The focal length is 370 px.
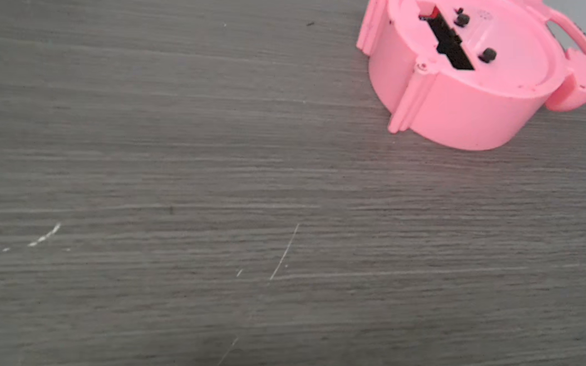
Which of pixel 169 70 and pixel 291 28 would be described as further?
pixel 291 28

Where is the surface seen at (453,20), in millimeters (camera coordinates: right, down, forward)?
(92, -86, 208)

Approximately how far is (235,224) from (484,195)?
0.431ft

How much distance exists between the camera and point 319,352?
5.35 inches

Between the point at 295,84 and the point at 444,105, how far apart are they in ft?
0.27

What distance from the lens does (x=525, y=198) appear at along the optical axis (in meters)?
0.20

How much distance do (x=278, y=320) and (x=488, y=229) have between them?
0.374 feet

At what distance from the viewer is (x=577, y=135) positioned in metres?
0.23

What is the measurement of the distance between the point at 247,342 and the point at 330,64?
16.3 centimetres

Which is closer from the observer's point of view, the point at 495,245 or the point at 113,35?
the point at 495,245

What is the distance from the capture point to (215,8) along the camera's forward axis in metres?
0.25

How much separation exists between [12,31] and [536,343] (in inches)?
11.38

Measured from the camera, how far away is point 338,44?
248mm

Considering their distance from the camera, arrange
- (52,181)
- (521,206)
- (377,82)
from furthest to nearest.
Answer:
1. (377,82)
2. (521,206)
3. (52,181)

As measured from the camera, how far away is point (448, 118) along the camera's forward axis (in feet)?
0.64

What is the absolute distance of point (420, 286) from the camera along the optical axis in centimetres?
15.6

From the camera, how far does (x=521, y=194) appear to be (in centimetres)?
19.8

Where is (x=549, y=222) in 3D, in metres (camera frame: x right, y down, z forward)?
(0.138, 0.020, 0.189)

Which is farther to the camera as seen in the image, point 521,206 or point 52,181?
point 521,206

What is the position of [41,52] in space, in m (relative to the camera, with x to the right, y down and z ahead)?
(-0.126, -0.061, 0.204)

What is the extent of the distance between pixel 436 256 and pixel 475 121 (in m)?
0.07

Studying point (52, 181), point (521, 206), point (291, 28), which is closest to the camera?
point (52, 181)

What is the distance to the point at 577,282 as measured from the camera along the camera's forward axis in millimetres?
170
